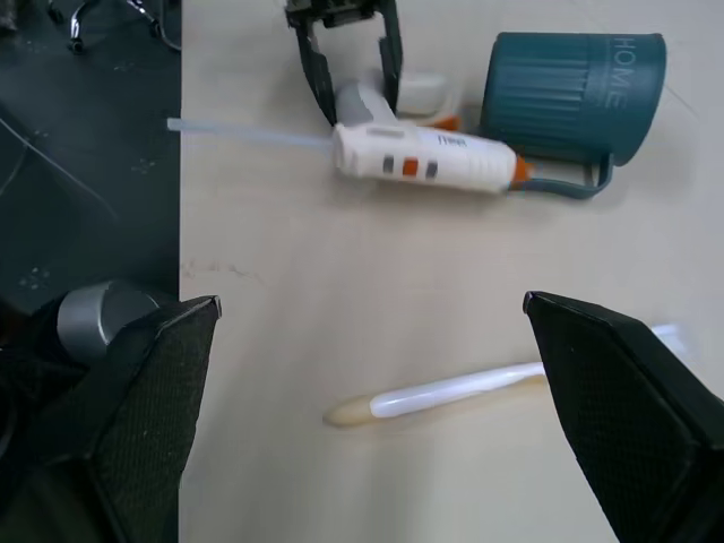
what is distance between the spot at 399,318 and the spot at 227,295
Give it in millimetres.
Roughly 94 mm.
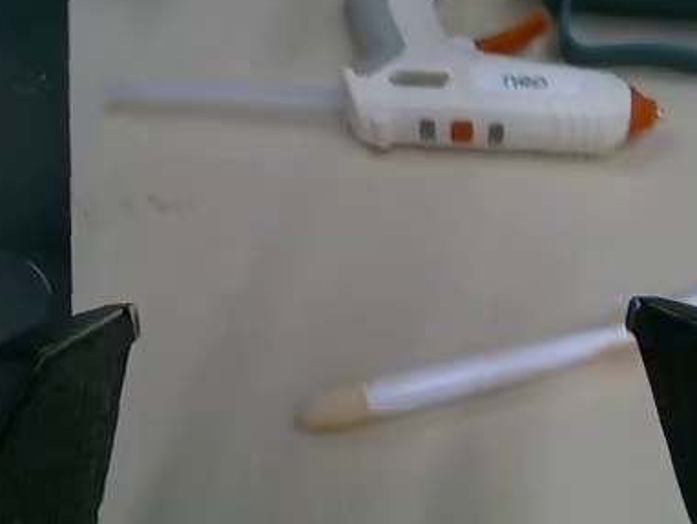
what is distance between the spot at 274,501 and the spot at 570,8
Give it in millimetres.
Roughly 206 mm.
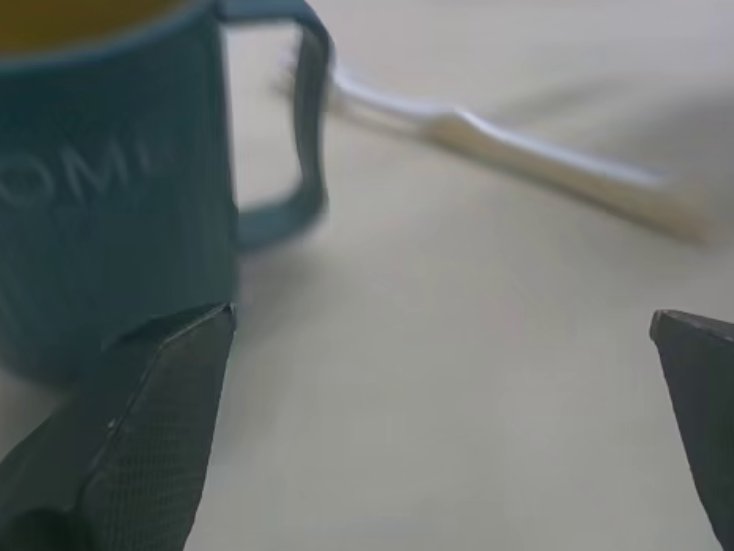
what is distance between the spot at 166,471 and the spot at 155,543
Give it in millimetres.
Roughly 8 mm.
